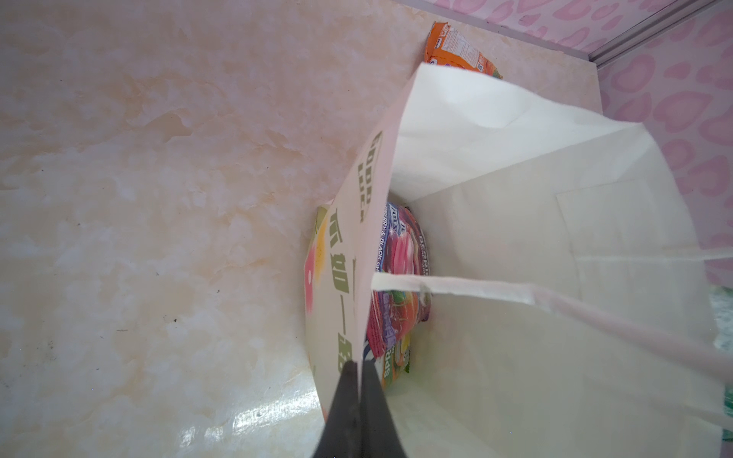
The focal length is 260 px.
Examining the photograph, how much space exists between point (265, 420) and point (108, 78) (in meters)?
0.383

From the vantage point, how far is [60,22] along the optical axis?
10.16 inches

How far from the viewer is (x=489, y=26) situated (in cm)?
50.1

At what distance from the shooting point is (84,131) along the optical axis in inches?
10.09

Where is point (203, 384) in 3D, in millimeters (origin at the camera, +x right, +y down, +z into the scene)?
(-164, 155, 272)

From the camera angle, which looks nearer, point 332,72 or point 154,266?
point 154,266

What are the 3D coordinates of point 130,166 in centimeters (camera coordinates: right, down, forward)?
(-23.8, -6.0, 26.7)

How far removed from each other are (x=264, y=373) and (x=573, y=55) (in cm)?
85.0

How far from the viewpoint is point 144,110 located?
0.276 m

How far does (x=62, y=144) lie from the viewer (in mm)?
250

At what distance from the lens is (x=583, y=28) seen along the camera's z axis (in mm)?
546

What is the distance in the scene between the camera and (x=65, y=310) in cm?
23.9

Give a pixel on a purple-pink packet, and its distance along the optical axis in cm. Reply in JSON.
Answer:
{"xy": [400, 254], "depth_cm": 25.1}

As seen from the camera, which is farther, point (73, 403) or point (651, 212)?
point (73, 403)

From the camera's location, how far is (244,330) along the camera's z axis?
290 mm

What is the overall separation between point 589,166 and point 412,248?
157 mm

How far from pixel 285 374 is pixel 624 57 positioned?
0.927 meters

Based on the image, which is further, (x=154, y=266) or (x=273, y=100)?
(x=273, y=100)
